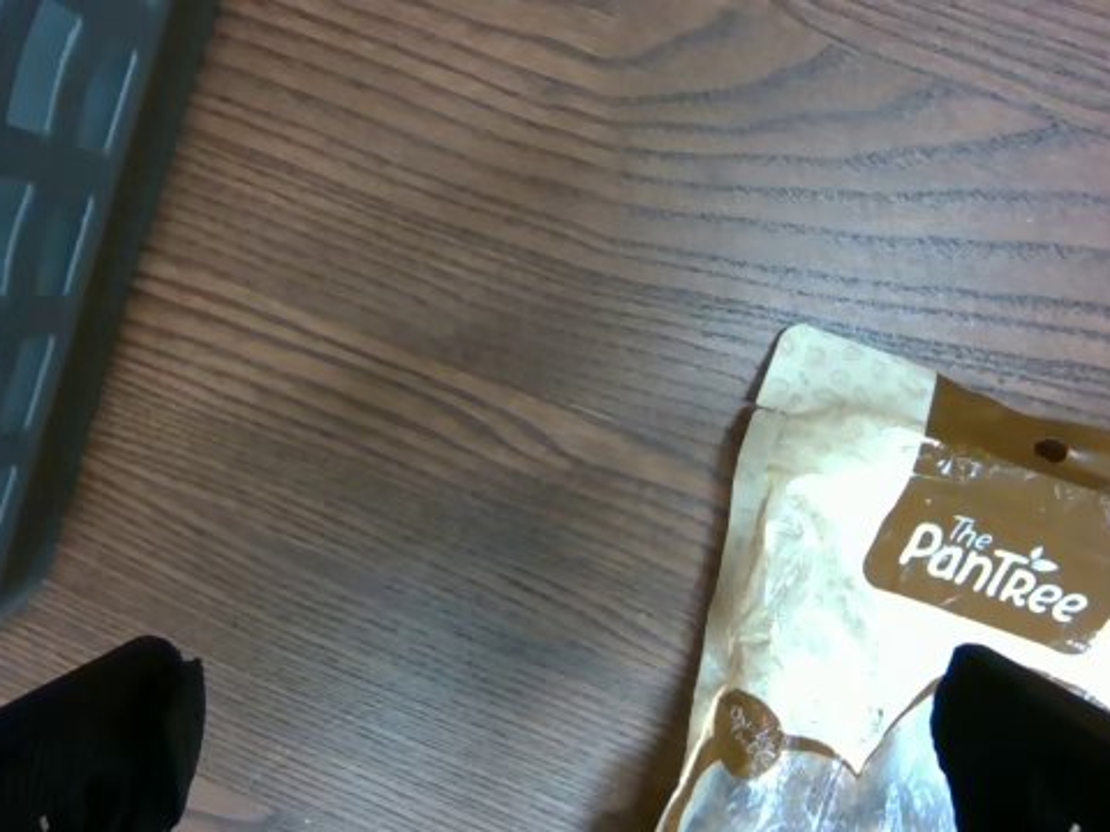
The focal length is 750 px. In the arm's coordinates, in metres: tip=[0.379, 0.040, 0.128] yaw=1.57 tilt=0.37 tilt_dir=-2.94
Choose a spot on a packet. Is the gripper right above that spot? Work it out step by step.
Packet: pixel (949, 521)
Spot straight below the gripper: (581, 488)
Gap right in the picture: about 0.099 m
Gap up in the picture: about -0.003 m
Picture right, in the arm's axes = (cos(yaw), sin(yaw)) = (cos(1.57), sin(1.57)) = (0.001, 1.000)
Picture up, in the arm's axes = (-sin(yaw), cos(yaw)) = (-1.000, 0.001)
Move = gap right * picture right + gap up * picture up = 0.099 * (0.001, 1.000) + (-0.003) * (-1.000, 0.001) = (0.003, 0.099) m
Target = tip + move = (0.379, 0.040) + (0.003, 0.099) = (0.382, 0.139) m
Length of the move = sqrt(0.003^2 + 0.099^2) = 0.099 m
Lined up (within 0.02 m)? 0.099 >= 0.02, so no
